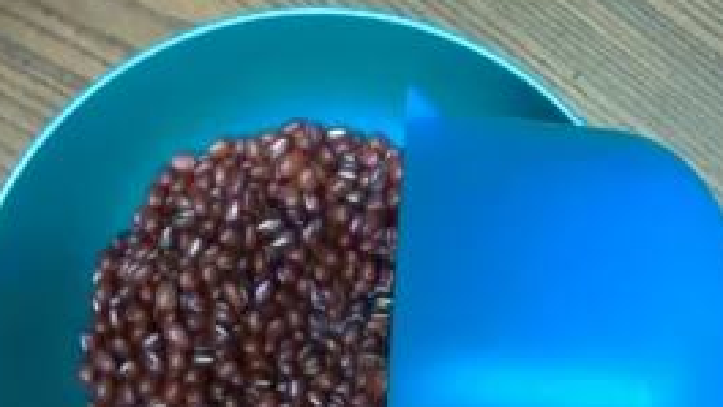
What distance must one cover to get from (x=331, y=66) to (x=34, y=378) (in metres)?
0.110

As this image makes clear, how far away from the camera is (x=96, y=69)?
319 millimetres

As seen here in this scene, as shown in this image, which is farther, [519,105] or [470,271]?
[519,105]

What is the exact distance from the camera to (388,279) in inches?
9.69

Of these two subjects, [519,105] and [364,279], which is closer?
[519,105]

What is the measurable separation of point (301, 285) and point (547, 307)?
151 mm

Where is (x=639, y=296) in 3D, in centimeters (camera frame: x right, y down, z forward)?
(3.3, 1.1, 10.3)

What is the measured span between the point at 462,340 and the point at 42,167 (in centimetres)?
14.6

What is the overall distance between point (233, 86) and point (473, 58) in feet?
0.215

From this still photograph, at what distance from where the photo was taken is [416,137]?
11.7 cm

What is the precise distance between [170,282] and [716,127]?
198 millimetres

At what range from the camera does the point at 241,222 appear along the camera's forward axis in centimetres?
24.9

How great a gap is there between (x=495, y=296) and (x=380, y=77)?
5.57 inches

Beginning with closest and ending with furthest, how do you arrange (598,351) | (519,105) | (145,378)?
(598,351)
(519,105)
(145,378)

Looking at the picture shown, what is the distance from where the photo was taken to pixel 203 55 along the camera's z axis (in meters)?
0.221

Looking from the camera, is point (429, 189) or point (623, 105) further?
point (623, 105)

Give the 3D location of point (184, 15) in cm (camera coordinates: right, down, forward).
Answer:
(-6.2, -6.6, 32.2)

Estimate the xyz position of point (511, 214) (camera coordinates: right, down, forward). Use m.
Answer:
(0.018, 0.001, 0.107)

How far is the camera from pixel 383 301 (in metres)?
0.246

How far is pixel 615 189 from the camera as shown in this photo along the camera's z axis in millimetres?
113

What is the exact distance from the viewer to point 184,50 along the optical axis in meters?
0.216

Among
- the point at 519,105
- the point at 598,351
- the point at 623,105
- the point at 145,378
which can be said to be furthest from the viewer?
the point at 623,105

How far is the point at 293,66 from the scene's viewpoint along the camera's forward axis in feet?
0.769
